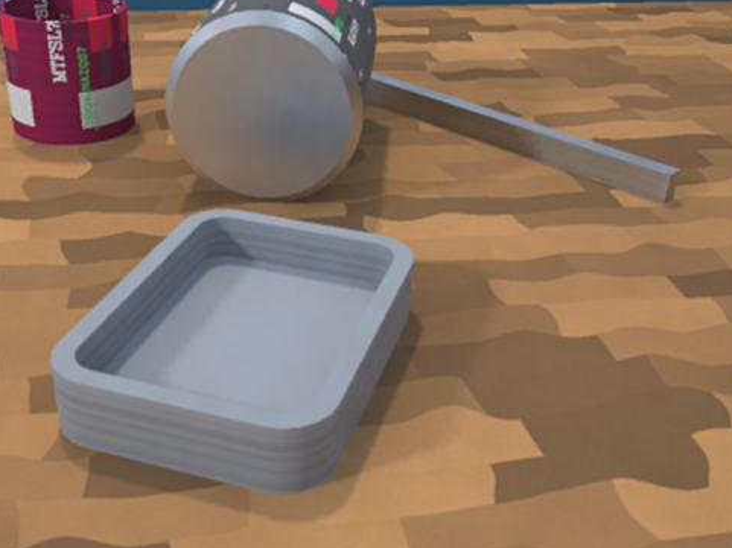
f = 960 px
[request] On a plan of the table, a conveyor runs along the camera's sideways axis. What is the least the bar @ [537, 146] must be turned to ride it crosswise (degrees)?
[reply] 50
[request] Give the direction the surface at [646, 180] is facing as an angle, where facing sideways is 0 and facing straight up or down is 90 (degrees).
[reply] 0
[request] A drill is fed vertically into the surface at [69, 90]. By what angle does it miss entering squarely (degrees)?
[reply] 90
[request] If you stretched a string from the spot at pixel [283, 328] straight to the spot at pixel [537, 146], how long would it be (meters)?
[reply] 0.18
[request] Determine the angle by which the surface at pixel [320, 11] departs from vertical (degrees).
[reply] 61
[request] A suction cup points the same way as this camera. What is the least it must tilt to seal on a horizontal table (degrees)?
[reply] 60
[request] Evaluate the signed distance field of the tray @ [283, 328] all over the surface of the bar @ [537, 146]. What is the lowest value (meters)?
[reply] 0.13
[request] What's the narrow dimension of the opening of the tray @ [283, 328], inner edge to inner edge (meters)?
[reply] 0.07
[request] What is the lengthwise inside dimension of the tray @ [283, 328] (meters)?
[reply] 0.09
